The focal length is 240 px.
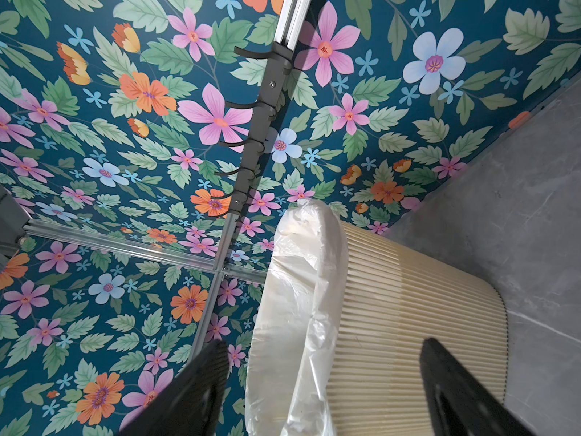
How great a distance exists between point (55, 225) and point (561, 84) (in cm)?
128.1

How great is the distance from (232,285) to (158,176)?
1.627 feet

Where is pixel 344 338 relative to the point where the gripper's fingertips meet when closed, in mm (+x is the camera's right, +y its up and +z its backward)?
(40, -54, -126)

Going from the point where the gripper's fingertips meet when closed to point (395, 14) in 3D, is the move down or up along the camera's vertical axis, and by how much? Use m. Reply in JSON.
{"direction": "up", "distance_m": 0.299}

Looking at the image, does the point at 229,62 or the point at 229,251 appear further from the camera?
the point at 229,251

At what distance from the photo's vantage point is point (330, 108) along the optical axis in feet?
1.38

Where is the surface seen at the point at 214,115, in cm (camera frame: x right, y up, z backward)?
(-13.3, 17.2, -45.2)

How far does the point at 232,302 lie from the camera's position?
3.061 ft

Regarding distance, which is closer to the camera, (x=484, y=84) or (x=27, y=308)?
(x=484, y=84)

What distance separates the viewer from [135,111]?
1.535 feet

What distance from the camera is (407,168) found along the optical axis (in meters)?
0.49

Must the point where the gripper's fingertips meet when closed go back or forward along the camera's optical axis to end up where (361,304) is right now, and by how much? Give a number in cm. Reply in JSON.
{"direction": "forward", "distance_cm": 13.8}

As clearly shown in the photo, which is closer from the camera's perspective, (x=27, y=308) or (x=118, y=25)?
(x=118, y=25)

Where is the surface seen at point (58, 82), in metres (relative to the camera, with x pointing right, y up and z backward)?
(-0.383, 0.211, -0.447)

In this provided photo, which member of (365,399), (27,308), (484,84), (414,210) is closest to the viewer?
(365,399)

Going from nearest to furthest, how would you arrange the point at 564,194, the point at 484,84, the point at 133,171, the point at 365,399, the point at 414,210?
the point at 365,399 < the point at 564,194 < the point at 484,84 < the point at 414,210 < the point at 133,171

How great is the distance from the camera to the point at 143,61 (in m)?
0.40

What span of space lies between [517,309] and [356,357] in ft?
0.86

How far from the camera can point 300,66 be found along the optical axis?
37.3 cm

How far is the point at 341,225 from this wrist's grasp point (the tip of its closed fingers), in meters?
0.18

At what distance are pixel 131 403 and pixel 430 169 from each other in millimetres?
949

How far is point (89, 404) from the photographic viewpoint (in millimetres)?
698

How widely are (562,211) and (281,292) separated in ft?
1.38

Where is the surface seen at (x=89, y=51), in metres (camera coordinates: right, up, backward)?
(-0.299, 0.233, -0.397)

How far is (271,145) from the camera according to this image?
50.3 centimetres

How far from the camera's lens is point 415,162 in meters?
0.48

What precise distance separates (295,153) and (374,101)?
7.20 inches
